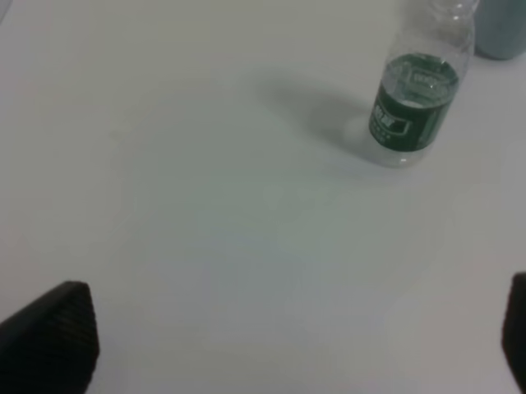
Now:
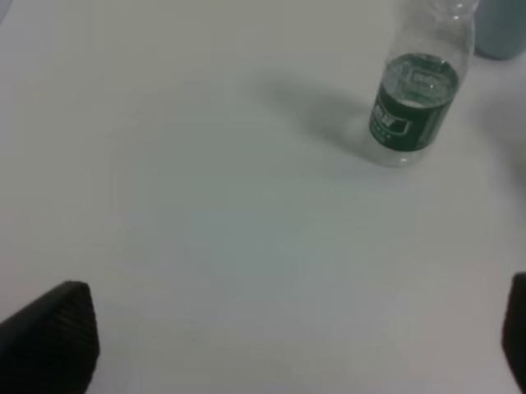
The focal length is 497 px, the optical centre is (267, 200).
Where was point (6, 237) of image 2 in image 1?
[6, 237]
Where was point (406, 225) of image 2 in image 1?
[406, 225]
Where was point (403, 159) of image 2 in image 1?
[403, 159]
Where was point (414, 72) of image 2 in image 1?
[414, 72]
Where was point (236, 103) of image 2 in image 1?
[236, 103]
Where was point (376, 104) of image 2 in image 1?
[376, 105]
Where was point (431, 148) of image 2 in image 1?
[431, 149]
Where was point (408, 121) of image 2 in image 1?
[408, 122]
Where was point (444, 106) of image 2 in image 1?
[443, 106]
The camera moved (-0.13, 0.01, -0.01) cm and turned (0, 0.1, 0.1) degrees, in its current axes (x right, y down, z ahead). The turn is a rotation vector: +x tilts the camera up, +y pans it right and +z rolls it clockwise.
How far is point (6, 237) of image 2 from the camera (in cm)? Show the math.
Match in image 1: (6, 237)
Lens distortion: small
With the camera's turn undone = (6, 237) rotated by (0, -0.1, -0.1) degrees = (5, 237)
Shift in x = 5 - 6 = -1 px, too small to triangulate
Estimated depth ~ 36.5 cm
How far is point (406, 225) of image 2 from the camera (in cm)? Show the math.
Match in image 1: (406, 225)
Lens distortion: small
With the camera's turn undone = (406, 225) rotated by (0, -0.1, -0.1) degrees = (405, 225)
Shift in x = 405 - 406 = -1 px, too small to triangulate
Estimated depth ~ 38.9 cm
